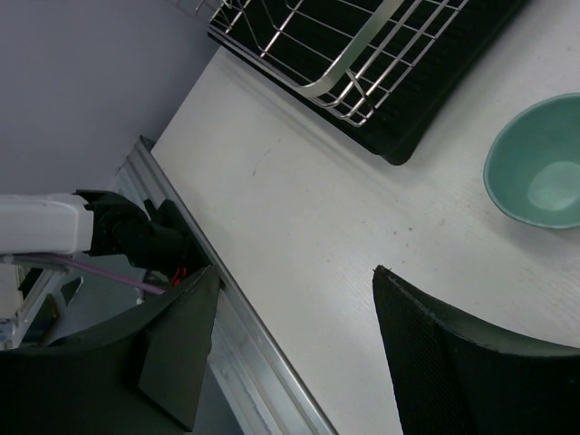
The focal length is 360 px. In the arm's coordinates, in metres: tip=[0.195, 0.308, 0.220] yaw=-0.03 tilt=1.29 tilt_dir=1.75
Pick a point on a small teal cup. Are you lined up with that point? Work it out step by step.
Small teal cup: pixel (532, 163)
Going straight down, the gripper lands at: (433, 310)
Error right in the image: about 0.095 m
Error up in the image: about 0.105 m
Image right, in the arm's axes = (cos(yaw), sin(yaw)) = (cos(-0.03), sin(-0.03)) = (1.000, -0.030)
Image up, in the arm's axes = (-sin(yaw), cos(yaw)) = (0.030, 1.000)
Move = error right * image right + error up * image up = 0.095 * (1.000, -0.030) + 0.105 * (0.030, 1.000) = (0.098, 0.102) m
New position = tip + move = (0.195, 0.308) + (0.098, 0.102) = (0.293, 0.410) m
Length of the move = sqrt(0.098^2 + 0.102^2) = 0.141 m
Lined up (within 0.02 m)? 0.141 >= 0.02, so no
